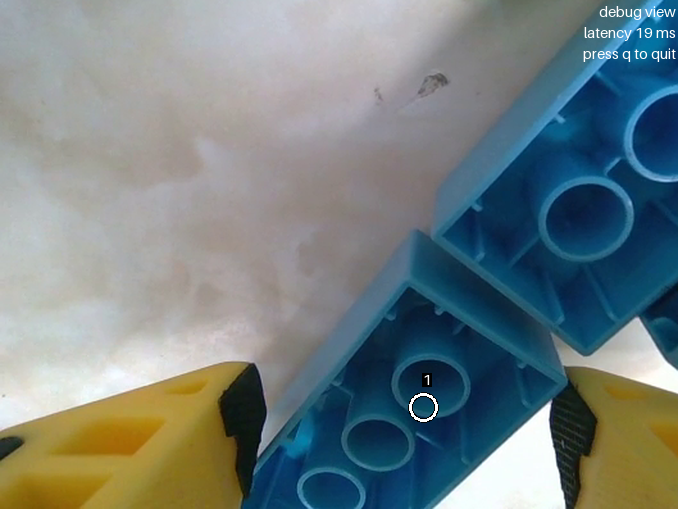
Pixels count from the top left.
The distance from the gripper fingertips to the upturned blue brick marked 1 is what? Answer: Looks like 0.4 in.
